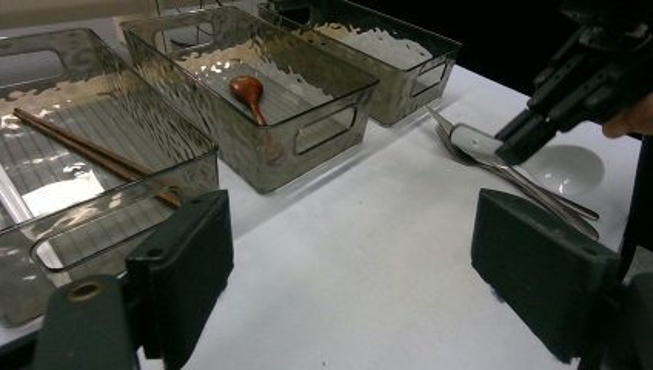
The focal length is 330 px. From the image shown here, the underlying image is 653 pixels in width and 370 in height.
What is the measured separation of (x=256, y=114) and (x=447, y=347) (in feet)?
0.998

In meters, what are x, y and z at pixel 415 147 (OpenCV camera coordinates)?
(0.108, -0.045, 0.397)

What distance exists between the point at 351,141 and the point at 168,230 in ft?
1.017

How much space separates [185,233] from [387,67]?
35.0 centimetres

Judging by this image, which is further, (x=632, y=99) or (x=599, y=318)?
(x=632, y=99)

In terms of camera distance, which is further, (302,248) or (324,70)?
(324,70)

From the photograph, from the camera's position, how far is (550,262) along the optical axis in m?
0.068

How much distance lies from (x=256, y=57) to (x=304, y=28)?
0.085 metres

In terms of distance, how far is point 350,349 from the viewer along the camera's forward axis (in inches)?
8.63

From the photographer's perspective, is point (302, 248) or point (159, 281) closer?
point (159, 281)

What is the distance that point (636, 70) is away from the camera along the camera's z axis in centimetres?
21.0

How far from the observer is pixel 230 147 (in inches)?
12.18

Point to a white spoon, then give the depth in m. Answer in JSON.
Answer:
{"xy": [564, 164], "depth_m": 0.407}

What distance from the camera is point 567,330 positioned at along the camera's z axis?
0.065 meters

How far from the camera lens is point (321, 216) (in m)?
0.301

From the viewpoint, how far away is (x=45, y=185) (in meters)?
0.283

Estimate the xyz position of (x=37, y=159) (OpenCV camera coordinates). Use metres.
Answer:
(-0.264, -0.023, 0.304)

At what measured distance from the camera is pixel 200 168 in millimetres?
230
